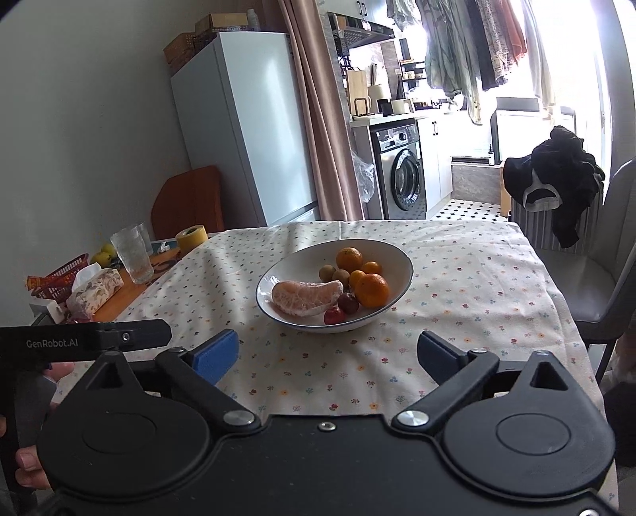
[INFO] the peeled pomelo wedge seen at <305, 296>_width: 4.5 cm
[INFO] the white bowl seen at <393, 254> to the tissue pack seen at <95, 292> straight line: 61.3 cm
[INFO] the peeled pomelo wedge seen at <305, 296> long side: 8.5 cm
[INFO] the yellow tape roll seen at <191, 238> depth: 66.1 cm
